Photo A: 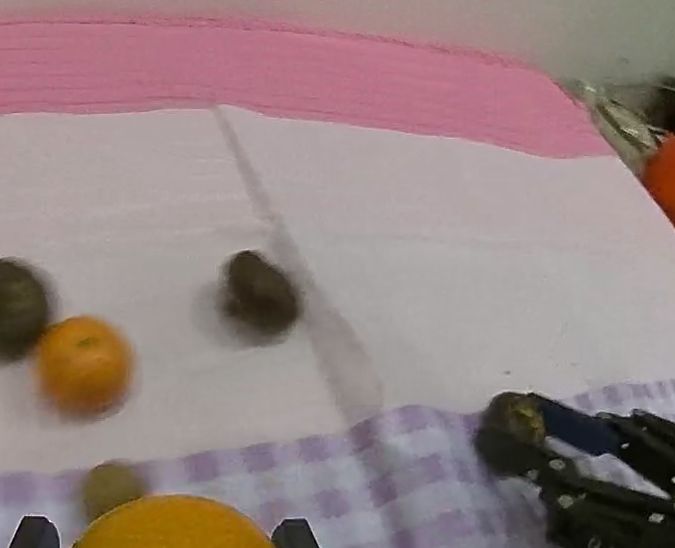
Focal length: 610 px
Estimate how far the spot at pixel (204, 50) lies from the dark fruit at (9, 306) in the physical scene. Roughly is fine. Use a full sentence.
A straight line from the dark fruit at (9, 306) to the spot at pixel (204, 50) would be 318 mm long.
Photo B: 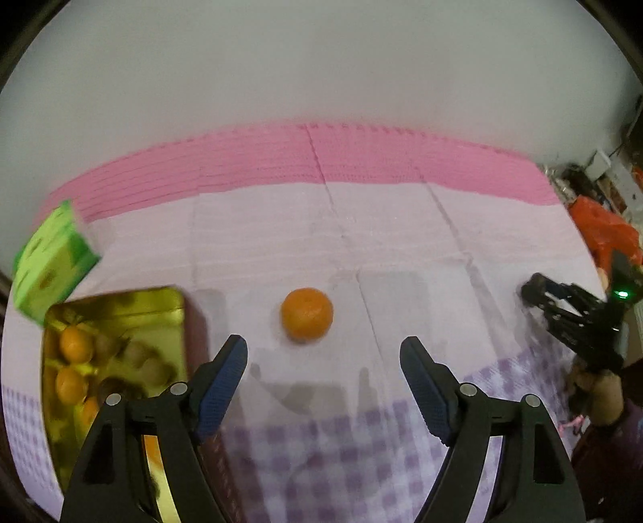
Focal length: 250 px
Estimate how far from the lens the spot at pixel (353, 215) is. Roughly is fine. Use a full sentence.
The spot at pixel (353, 215) sits 263 mm from the camera.
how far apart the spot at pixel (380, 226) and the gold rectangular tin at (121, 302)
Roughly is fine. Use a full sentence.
The distance of the spot at pixel (380, 226) from the gold rectangular tin at (121, 302) is about 262 mm.
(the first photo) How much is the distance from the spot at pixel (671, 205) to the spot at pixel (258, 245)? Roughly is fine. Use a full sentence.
The estimated distance from the spot at pixel (258, 245) to the spot at pixel (671, 205) is 545 mm.
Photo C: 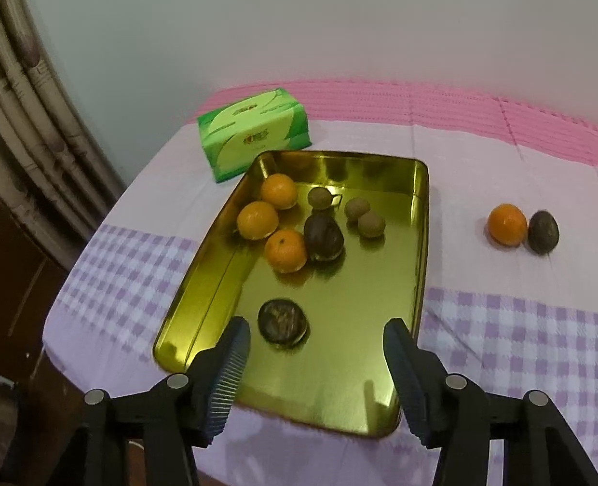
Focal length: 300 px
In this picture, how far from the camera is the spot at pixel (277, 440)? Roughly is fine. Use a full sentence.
The photo places the spot at pixel (277, 440) at a depth of 182 mm.
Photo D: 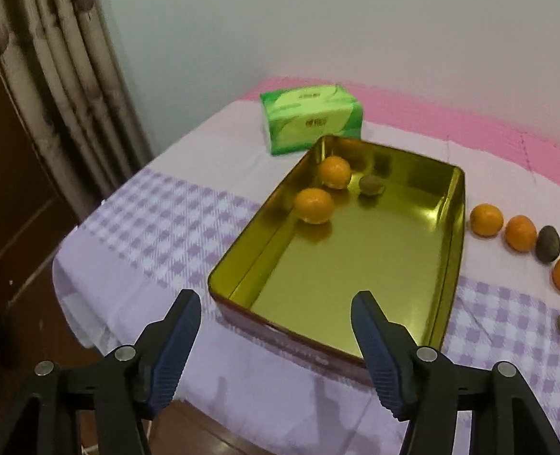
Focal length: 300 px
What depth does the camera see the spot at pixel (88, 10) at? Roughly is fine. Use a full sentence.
From the lens, the spot at pixel (88, 10) is about 646 mm away.
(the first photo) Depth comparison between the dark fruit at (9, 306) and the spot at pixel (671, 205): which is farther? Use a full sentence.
From the camera's viewpoint, the farther of the dark fruit at (9, 306) and the spot at pixel (671, 205) is the spot at pixel (671, 205).
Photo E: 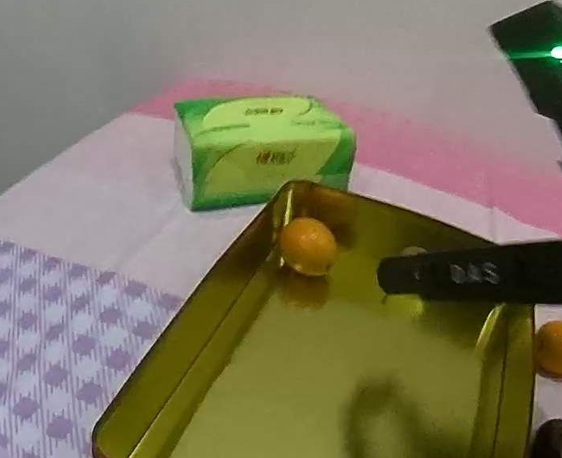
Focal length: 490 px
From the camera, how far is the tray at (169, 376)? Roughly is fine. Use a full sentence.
The camera is separated from the tray at (169, 376) by 231 mm.
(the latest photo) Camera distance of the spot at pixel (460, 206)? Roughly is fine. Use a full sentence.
In camera coordinates, the spot at pixel (460, 206) has a depth of 438 mm.
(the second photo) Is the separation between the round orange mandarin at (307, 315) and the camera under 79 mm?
No.
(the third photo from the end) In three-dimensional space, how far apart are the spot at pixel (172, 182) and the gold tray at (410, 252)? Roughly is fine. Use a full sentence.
The real-world distance between the spot at pixel (172, 182) and the gold tray at (410, 252) is approximately 331 mm.
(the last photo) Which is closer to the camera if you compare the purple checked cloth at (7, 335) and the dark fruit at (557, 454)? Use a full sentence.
Between the purple checked cloth at (7, 335) and the dark fruit at (557, 454), the one closer to the camera is the dark fruit.
